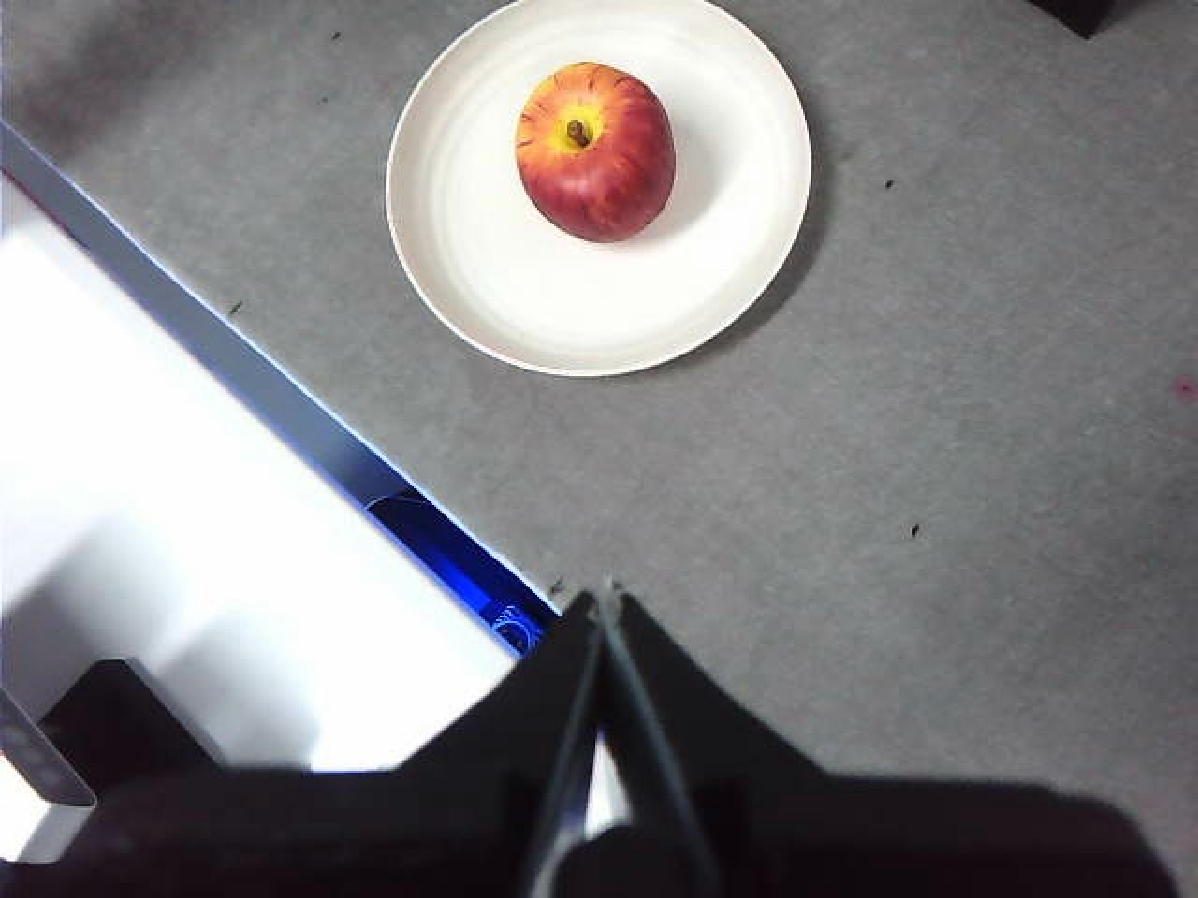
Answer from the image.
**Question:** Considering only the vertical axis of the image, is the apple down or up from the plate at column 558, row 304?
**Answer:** Up

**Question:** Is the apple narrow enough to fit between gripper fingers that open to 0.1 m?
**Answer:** Yes

